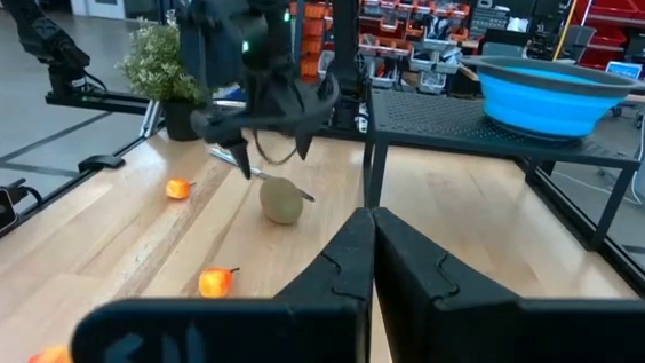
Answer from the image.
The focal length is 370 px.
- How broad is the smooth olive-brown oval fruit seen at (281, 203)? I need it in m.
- roughly 0.053 metres
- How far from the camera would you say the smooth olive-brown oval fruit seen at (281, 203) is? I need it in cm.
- Looks like 46.6 centimetres.
